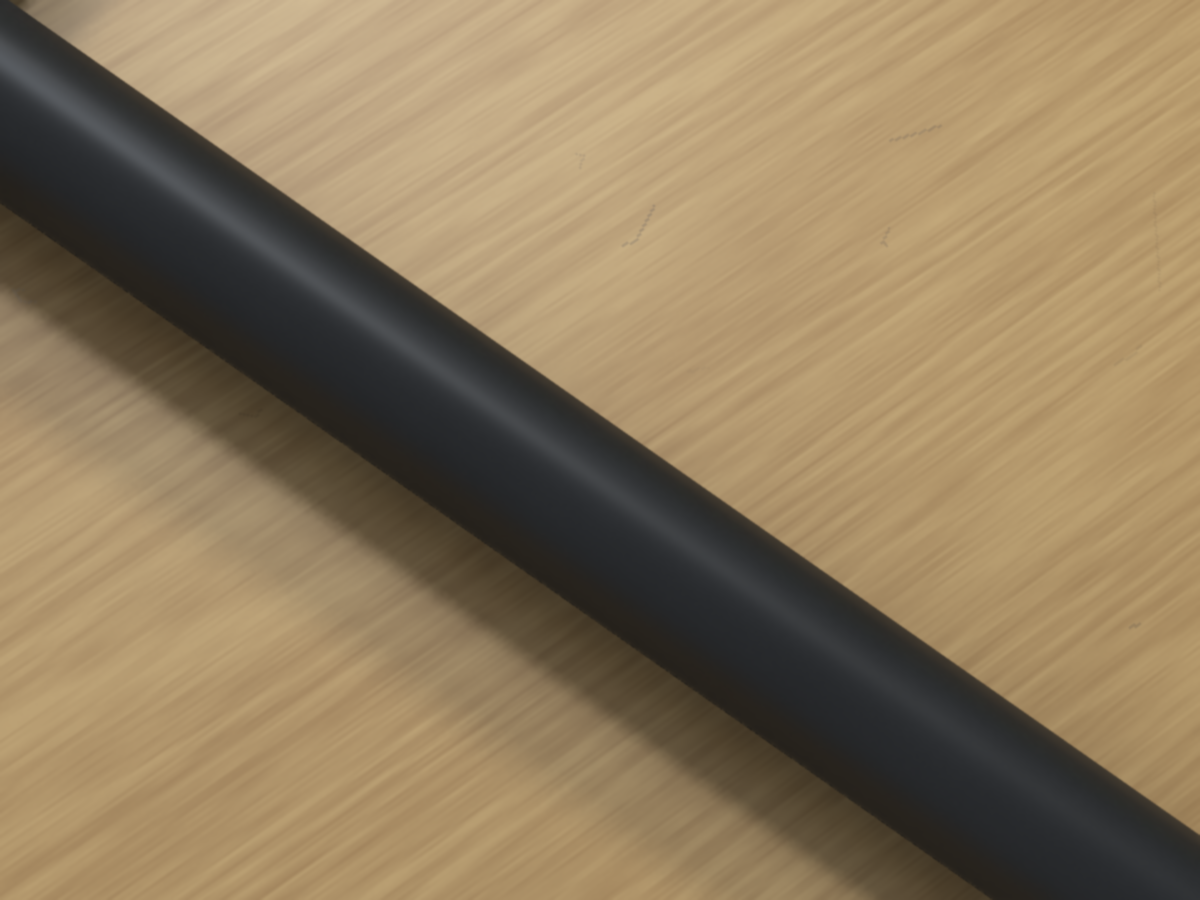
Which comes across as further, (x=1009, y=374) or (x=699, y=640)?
(x=1009, y=374)

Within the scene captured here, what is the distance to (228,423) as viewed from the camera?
21.10 inches

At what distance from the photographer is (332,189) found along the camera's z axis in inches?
21.61

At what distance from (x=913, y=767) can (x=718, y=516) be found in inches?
1.77

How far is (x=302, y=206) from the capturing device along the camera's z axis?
0.527m

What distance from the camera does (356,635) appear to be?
20.89 inches

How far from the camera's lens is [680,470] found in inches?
21.50

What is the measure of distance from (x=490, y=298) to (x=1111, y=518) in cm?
10.0

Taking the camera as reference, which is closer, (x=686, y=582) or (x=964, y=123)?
(x=686, y=582)

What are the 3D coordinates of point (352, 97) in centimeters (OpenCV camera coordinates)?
(-3.7, -5.3, 55.3)

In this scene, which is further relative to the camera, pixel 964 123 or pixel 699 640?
pixel 964 123

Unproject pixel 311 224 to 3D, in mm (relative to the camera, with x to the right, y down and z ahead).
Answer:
(-41, -32, 523)

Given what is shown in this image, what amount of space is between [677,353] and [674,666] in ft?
0.177

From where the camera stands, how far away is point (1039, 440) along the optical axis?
0.558 m

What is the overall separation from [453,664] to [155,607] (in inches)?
1.73

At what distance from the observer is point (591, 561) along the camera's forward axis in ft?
1.696

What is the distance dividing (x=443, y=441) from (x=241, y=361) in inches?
1.26

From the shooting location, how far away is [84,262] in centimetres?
53.0

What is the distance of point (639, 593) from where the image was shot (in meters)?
0.517

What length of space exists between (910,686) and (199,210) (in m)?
0.121

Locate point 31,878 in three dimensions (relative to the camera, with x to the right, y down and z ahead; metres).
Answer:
(-0.080, 0.060, 0.513)
